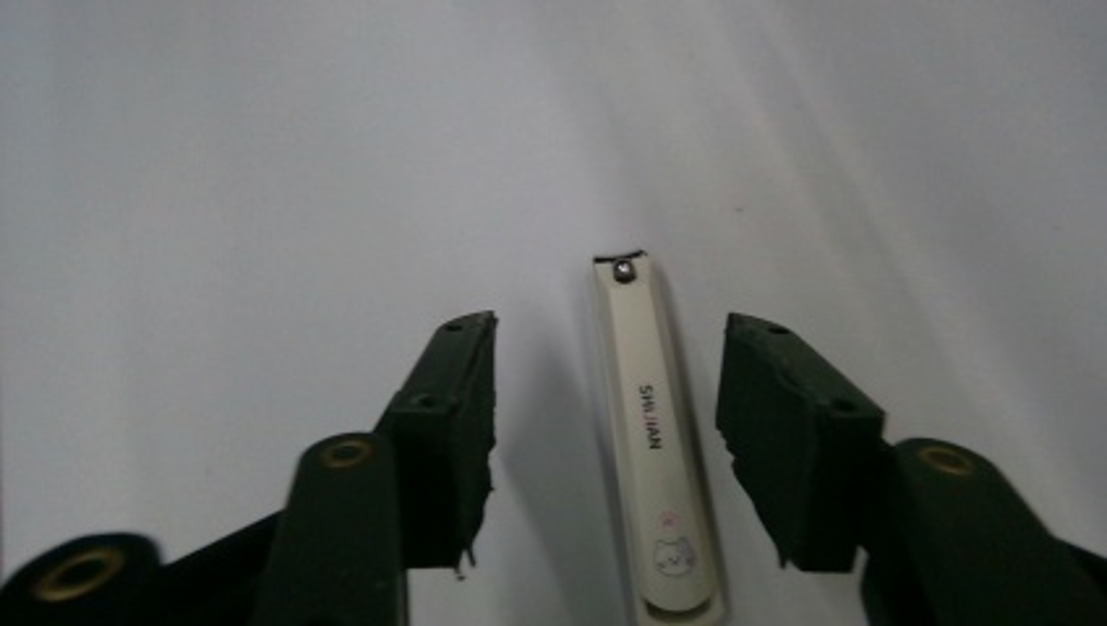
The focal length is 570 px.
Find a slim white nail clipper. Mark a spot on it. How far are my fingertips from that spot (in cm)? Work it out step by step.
Where the fingertips would meet: at (597, 345), depth ~ 11.2 cm
Slim white nail clipper: at (667, 528), depth ~ 10.0 cm
Ahead = object depth - fingertip depth = 10.0 - 11.2 = -1.2 cm
Right of the fingertips ~ 1.1 cm
Down from the fingertips ~ 3.2 cm
Straight-line distance = sqrt(ahead**2 + right**2 + down**2) = sqrt((-1.2)**2 + 1.1**2 + 3.2**2) = 3.6 cm
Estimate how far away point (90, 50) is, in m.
0.157
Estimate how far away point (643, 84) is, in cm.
14.0
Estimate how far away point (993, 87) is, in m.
0.132
